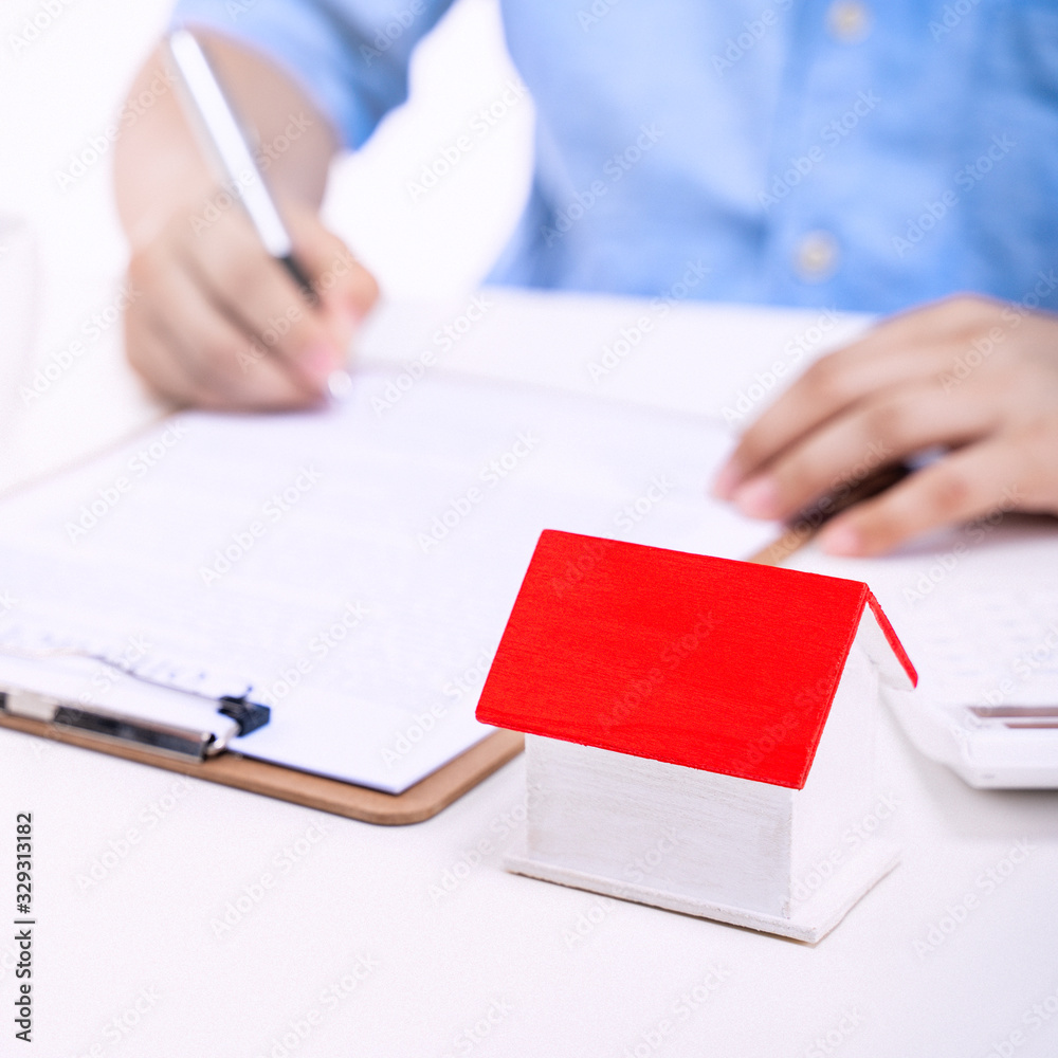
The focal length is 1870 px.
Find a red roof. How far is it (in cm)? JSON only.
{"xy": [677, 657], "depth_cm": 38.0}
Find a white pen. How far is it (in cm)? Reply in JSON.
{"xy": [241, 166], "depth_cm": 64.7}
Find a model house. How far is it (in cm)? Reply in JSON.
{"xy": [696, 730], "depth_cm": 37.4}
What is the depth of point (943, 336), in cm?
56.9
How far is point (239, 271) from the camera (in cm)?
64.5
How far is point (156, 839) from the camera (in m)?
0.40
